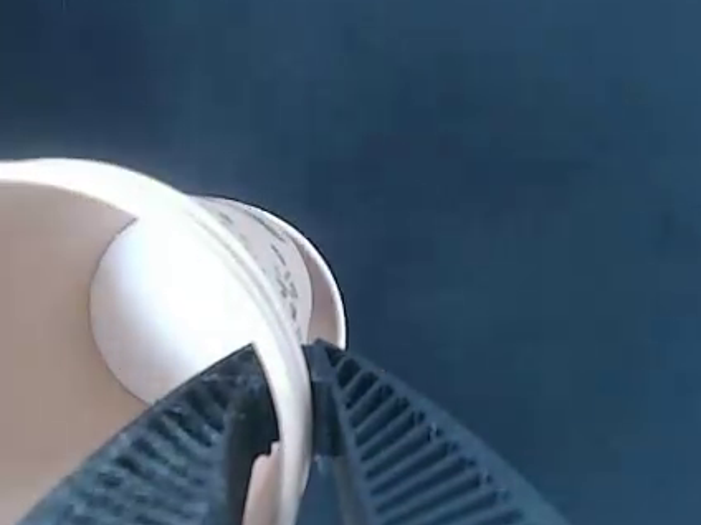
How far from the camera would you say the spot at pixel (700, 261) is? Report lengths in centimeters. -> Close to 32.4 centimeters.
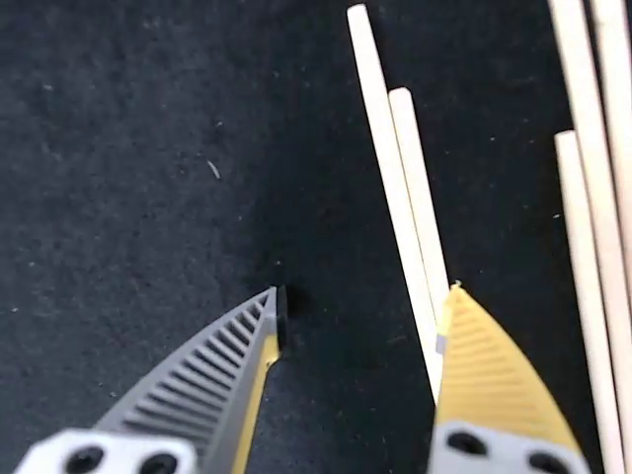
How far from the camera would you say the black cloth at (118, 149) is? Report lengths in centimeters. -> Close to 11.9 centimeters.
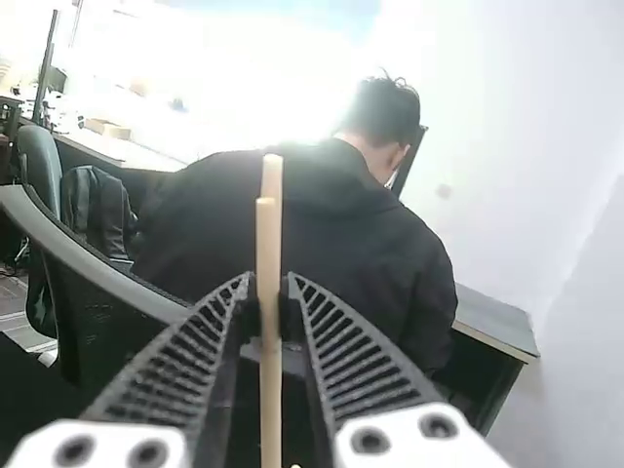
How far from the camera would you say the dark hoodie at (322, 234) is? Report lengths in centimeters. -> Close to 56.5 centimeters.
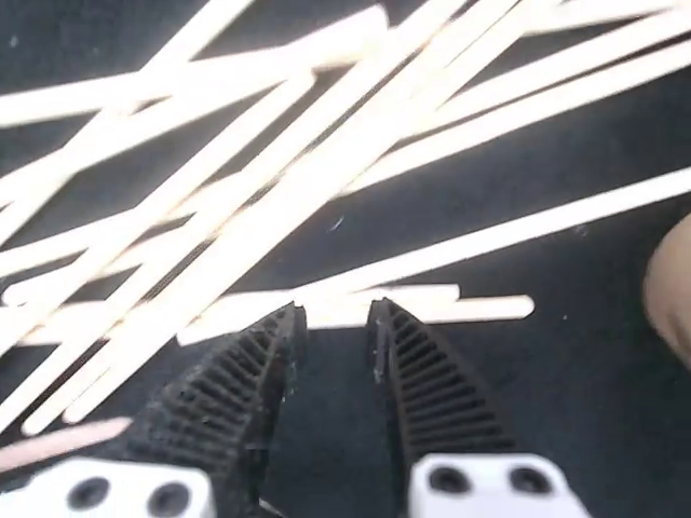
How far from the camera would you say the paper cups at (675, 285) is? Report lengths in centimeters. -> Close to 12.7 centimeters.
